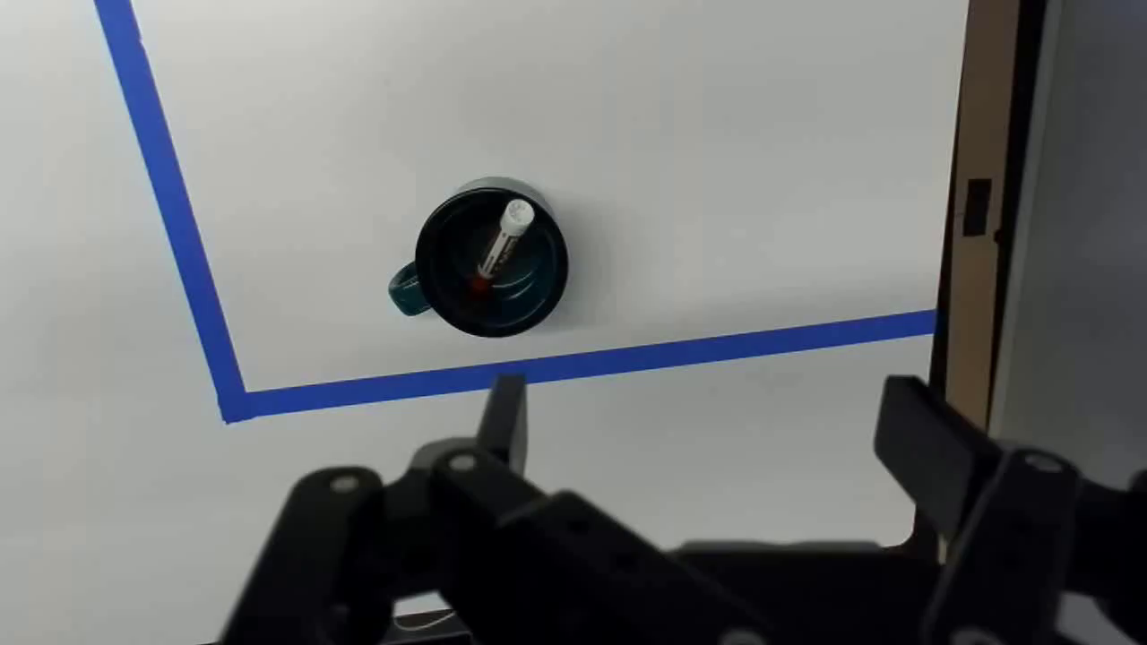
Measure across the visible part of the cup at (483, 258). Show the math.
Real size ≈ 10.5 cm
Opposite edges: (424, 224), (557, 302)
Size in pixels = √((557 − 424)² + (302 − 224)²) = 154 px
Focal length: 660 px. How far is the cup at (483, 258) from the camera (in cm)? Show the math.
Depth = focal length × real size ÷ size in pixels = 660 × 10.5 ÷ 154 = 45.0 cm
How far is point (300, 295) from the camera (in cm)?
53.3
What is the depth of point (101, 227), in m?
0.502
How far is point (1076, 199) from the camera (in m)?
1.241
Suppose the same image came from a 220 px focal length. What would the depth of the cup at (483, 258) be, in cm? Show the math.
Depth = focal length × real size ÷ size in pixels = 220 × 10.5 ÷ 154 = 15.0 cm
